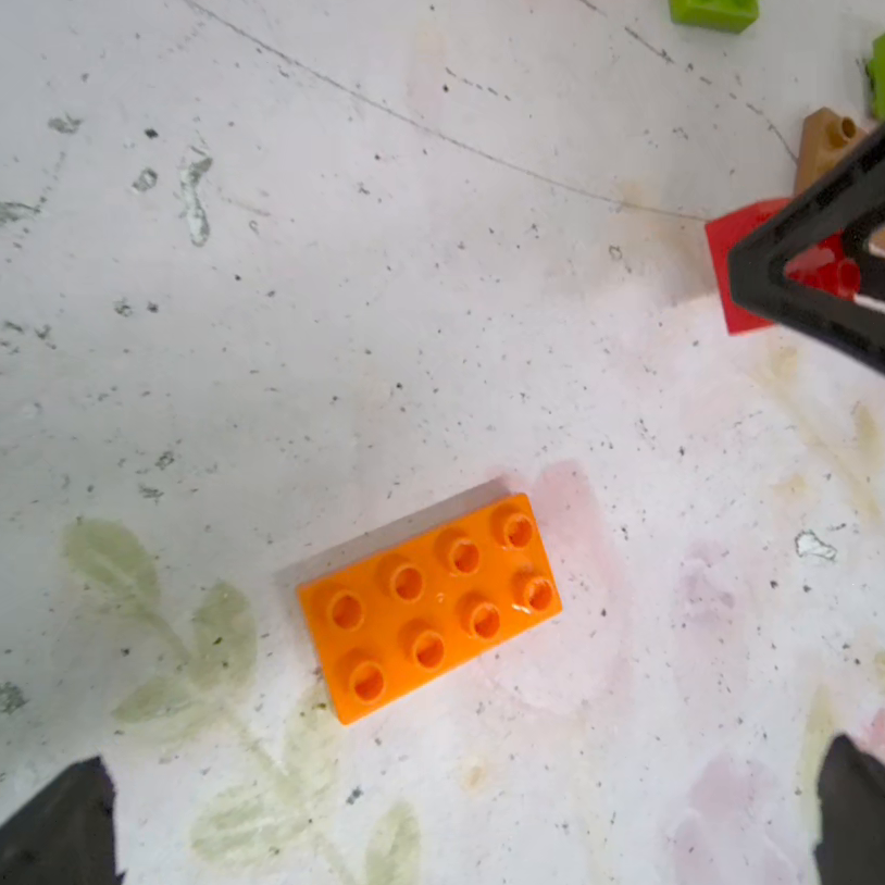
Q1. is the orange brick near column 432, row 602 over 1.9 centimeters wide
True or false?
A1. true

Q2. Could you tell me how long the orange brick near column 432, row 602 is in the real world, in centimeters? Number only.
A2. 6.2

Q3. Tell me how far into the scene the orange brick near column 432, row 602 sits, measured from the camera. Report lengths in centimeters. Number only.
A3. 18.1

